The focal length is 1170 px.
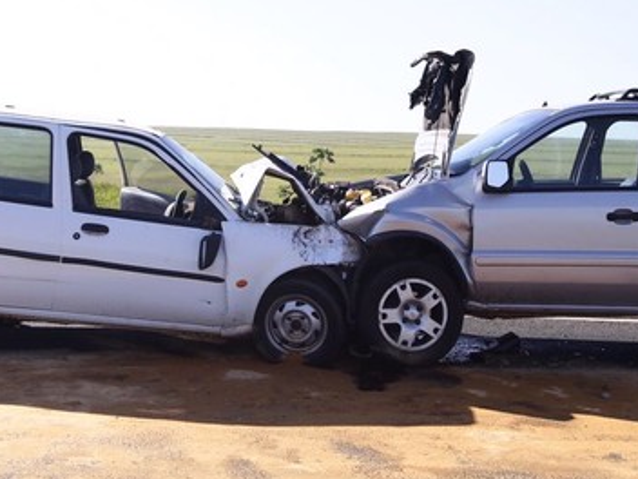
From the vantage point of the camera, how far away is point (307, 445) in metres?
6.35

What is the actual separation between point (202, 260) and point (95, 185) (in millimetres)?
980

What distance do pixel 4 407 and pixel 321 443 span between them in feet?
6.50

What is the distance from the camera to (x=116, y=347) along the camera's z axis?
8827 mm

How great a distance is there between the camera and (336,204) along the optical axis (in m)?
9.26

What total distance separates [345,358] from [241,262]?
1125mm

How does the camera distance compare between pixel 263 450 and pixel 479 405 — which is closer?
pixel 263 450

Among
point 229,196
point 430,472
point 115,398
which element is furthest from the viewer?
point 229,196

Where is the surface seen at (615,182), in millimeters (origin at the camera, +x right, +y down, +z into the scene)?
(2193, -423, 8616)

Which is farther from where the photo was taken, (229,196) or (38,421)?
(229,196)

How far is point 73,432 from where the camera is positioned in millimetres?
6464

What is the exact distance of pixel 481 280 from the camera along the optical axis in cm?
848

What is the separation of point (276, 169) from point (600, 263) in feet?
8.09

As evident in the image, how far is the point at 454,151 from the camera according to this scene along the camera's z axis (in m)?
9.31

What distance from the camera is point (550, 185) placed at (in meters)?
8.56

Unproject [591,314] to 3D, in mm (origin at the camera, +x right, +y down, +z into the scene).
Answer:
(2005, 552, 8600)

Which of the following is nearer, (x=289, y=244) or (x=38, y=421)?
(x=38, y=421)

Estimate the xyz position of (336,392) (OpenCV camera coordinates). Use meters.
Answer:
(0.11, 0.99, 7.63)

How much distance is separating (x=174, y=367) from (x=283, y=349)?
30.6 inches

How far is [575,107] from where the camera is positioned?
28.6ft

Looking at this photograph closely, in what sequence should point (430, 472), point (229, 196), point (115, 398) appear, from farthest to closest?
point (229, 196) > point (115, 398) > point (430, 472)

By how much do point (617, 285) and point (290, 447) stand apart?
3303 millimetres

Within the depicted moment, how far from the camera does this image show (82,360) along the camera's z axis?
27.5 feet
